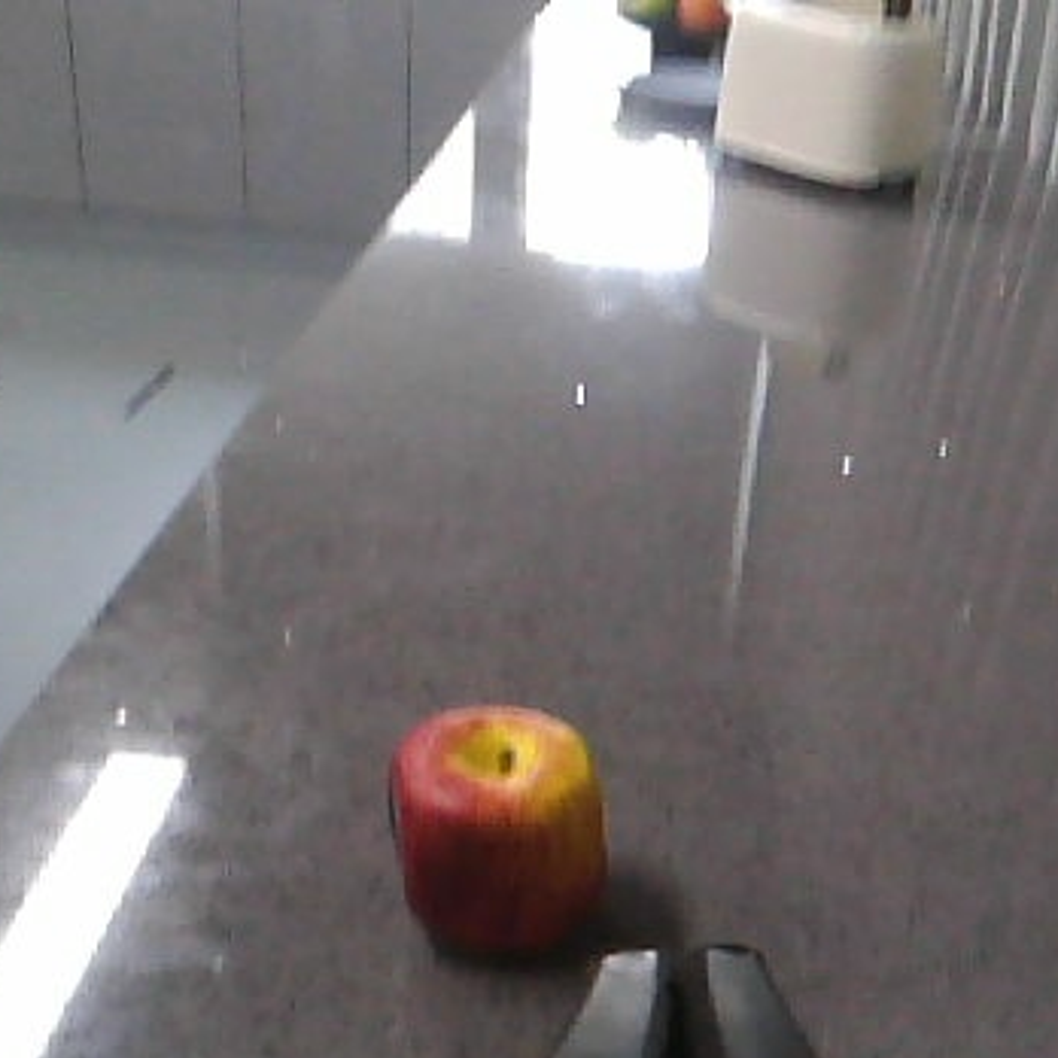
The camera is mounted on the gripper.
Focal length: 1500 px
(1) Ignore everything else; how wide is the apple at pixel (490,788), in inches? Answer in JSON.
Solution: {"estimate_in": 2.5}
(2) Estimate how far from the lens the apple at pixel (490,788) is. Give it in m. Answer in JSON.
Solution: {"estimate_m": 0.446}
